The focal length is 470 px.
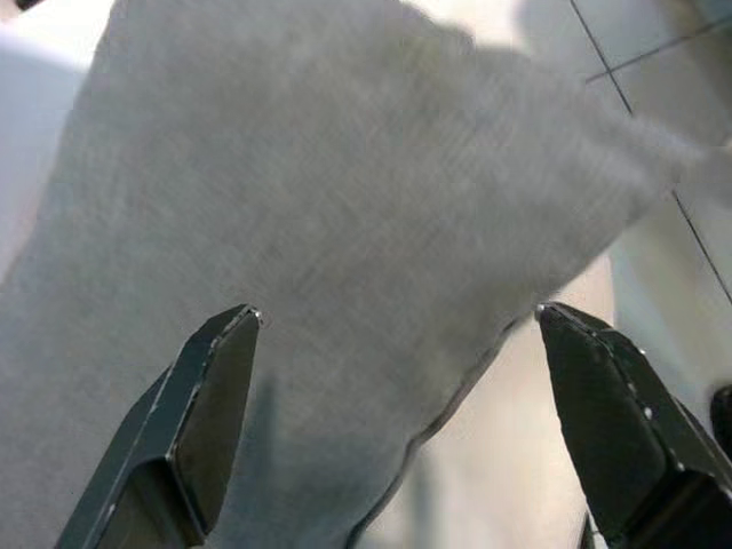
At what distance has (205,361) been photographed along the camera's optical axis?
8.3 cm

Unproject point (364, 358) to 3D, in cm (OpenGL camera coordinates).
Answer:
(-0.2, -3.0, -16.7)

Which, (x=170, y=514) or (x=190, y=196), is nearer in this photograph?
(x=170, y=514)

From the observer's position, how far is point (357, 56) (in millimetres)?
165

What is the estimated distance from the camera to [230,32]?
0.177 metres

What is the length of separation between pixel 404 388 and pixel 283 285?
58 millimetres

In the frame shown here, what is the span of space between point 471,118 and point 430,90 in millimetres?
17

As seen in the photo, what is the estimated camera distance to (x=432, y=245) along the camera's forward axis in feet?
0.519

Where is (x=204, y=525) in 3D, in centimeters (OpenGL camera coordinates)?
(-2.8, -4.2, -7.8)

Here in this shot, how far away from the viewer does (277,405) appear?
17.1 centimetres

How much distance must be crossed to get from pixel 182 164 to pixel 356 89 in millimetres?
71

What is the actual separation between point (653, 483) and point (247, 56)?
6.91 inches

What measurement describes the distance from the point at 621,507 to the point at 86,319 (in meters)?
0.186

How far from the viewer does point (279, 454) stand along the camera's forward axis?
0.175 metres

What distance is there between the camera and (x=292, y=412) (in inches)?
6.75

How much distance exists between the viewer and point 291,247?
163 millimetres

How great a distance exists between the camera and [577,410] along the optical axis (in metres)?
0.094

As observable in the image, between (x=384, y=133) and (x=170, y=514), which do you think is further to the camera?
(x=384, y=133)

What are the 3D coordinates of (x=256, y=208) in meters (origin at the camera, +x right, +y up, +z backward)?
(-0.041, 0.024, -0.166)

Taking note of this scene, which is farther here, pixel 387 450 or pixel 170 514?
pixel 387 450

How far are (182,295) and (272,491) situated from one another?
0.082 metres
